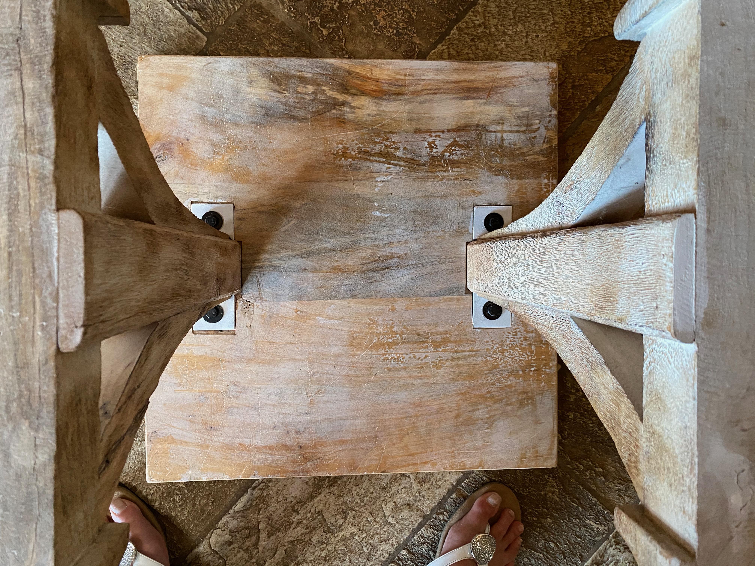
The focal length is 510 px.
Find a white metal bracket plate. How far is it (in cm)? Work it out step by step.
Position in the image: (230, 300)
Opposite edges: (215, 202), (220, 329)
Apparent size = √((220 - 215)² + (329 - 202)²) = 127 px
Physical size ≈ 16.6 cm
Distance from the camera = focal length × physical size / apparent size = 510 × 16.6 / 127 = 66.7 cm
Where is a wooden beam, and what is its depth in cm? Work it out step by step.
Position in the image: (598, 273)
Opposite edges: (466, 264), (691, 280)
Apparent size = √((691 - 466)² + (280 - 264)²) = 226 px
Physical size ≈ 16.0 cm
Distance from the camera = focal length × physical size / apparent size = 510 × 16.0 / 226 = 36.1 cm
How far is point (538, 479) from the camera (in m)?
0.957
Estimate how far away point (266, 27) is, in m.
0.879
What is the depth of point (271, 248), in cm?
67.7
